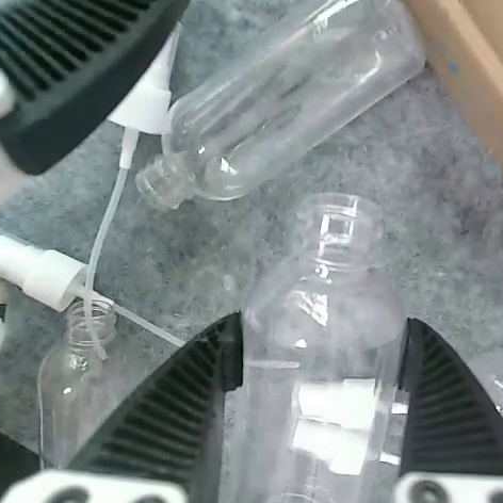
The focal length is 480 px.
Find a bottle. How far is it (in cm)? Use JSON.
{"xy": [336, 55], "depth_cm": 19.1}
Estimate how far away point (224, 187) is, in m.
0.203
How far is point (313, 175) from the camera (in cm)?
20.9
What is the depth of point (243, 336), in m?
0.133
